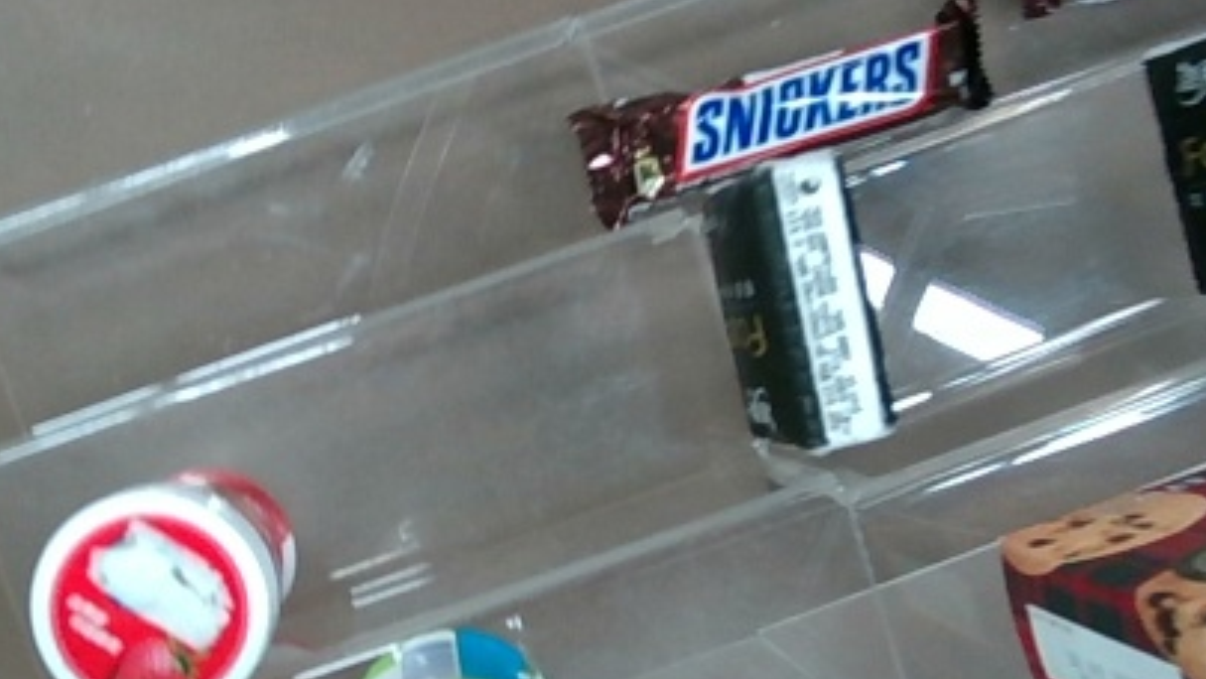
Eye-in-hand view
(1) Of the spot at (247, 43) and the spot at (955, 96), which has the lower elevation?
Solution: the spot at (247, 43)
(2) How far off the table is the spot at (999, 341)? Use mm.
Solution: 30 mm
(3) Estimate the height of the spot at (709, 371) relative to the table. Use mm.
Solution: 20 mm
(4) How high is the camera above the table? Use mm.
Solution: 430 mm
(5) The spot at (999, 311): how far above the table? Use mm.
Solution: 31 mm
